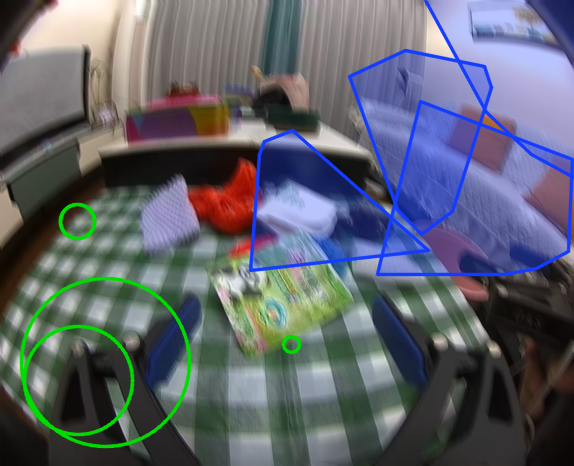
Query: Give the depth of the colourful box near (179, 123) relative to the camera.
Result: 14.4 in
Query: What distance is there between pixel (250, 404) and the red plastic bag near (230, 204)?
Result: 9.6 in
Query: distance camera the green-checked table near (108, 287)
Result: 7.8 in
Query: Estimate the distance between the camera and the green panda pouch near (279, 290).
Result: 8.4 in
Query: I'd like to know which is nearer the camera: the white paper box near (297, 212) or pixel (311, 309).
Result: Pixel (311, 309)
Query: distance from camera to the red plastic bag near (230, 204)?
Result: 11.6 in
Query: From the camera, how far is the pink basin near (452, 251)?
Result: 18.6 in
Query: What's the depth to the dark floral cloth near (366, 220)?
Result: 12.4 in
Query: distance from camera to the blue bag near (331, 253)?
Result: 9.7 in
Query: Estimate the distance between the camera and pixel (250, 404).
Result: 5.2 in
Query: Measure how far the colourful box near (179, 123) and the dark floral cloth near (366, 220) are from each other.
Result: 15.5 in
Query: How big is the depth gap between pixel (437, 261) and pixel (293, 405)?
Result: 6.5 in
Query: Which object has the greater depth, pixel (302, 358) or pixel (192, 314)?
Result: Pixel (302, 358)
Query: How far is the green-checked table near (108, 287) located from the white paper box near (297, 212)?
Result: 10.3 in
